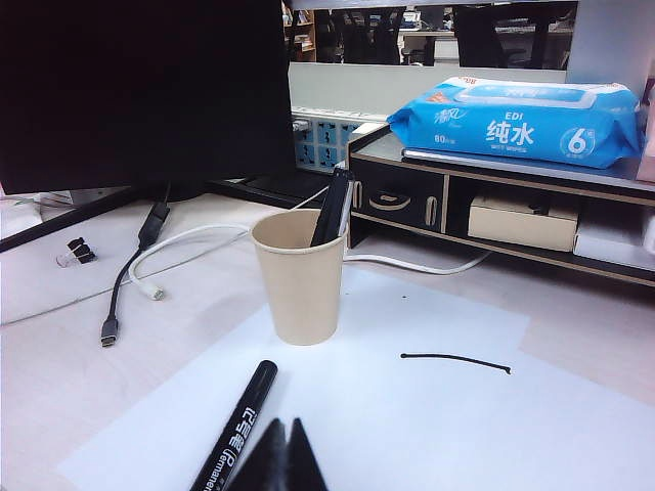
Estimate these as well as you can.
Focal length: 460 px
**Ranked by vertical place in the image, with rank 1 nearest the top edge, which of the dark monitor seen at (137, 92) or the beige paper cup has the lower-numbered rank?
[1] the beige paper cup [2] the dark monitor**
[2] the dark monitor

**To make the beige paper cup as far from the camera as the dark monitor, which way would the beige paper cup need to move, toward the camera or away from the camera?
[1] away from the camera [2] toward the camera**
[1] away from the camera

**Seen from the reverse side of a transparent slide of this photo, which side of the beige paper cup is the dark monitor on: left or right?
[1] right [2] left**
[1] right

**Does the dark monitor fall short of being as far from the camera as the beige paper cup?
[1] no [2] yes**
[1] no

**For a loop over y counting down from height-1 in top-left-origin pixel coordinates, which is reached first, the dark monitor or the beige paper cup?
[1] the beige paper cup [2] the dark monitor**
[1] the beige paper cup

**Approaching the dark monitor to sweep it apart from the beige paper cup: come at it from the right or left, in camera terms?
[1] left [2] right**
[2] right

